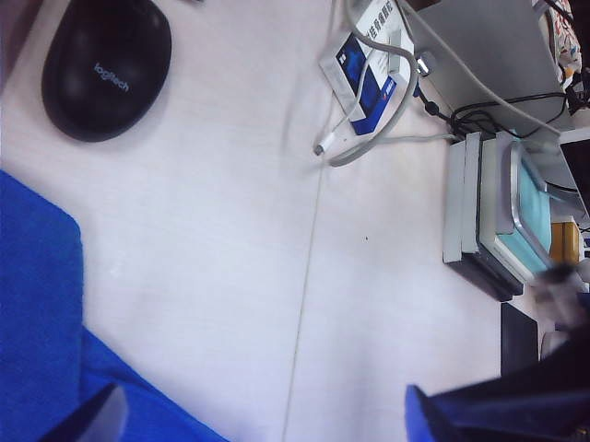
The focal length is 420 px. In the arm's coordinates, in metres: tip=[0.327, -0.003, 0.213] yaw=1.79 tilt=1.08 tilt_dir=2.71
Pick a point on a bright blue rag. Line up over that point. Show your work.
Bright blue rag: at (56, 364)
Where the gripper would land: (17, 356)
Gap right in the image ≈ 0.018 m
Gap up in the image ≈ -0.004 m
Image right, in the arm's axes = (cos(yaw), sin(yaw)) = (cos(1.79), sin(1.79)) = (-0.217, 0.976)
Image up, in the arm's axes = (-sin(yaw), cos(yaw)) = (-0.976, -0.217)
Move = gap right × image right + gap up × image up = 0.018 × (-0.217, 0.976) + (-0.004) × (-0.976, -0.217) = (0.000, 0.018) m
Target = tip + move = (0.327, -0.003) + (0.000, 0.018) = (0.327, 0.015) m
Distance to move = √(0.000² + 0.018²) = 0.018 m
Lined up already (within 0.02 m)? 0.018 < 0.02, so yes
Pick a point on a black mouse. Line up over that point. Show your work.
Black mouse: at (107, 63)
Where the gripper would land: (17, 356)
Gap right in the image ≈ 0.005 m
Gap up in the image ≈ 0.152 m
Image right, in the arm's axes = (cos(yaw), sin(yaw)) = (cos(1.79), sin(1.79)) = (-0.217, 0.976)
Image up, in the arm's axes = (-sin(yaw), cos(yaw)) = (-0.976, -0.217)
Move = gap right × image right + gap up × image up = 0.005 × (-0.217, 0.976) + 0.152 × (-0.976, -0.217) = (-0.149, -0.028) m
Target = tip + move = (0.327, -0.003) + (-0.149, -0.028) = (0.178, -0.031) m
Distance to move = √((-0.149)² + (-0.028)²) = 0.152 m
Lined up already (within 0.02 m)? 0.152 ≥ 0.02, so no
